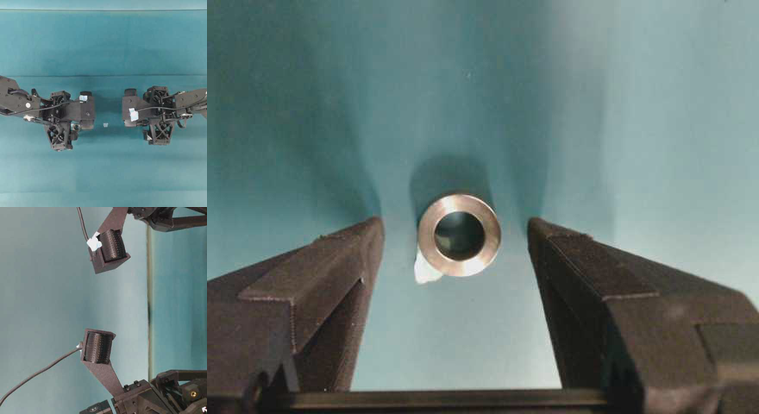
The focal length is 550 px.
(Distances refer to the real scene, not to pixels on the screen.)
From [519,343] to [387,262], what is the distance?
0.157 ft

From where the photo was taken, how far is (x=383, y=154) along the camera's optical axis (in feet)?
0.514

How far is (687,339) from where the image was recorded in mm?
78

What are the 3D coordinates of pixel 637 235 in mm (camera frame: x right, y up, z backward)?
(49, -10, -164)

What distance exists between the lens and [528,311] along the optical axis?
0.548 feet

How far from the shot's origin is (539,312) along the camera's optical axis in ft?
0.549

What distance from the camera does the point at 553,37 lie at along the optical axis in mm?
154

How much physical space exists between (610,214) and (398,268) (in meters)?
0.065

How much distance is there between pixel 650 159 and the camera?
6.33 inches

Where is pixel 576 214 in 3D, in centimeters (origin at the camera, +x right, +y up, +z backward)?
(3.1, -0.3, -16.3)

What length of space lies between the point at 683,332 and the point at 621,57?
98mm

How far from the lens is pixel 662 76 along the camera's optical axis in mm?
157

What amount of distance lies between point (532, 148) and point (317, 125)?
61 millimetres

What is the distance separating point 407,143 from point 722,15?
0.097m

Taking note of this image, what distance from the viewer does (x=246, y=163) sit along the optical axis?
15.5 centimetres

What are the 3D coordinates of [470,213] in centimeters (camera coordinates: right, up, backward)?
(-0.1, -0.3, -15.7)

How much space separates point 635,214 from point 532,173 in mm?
34

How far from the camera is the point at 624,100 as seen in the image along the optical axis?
0.158m
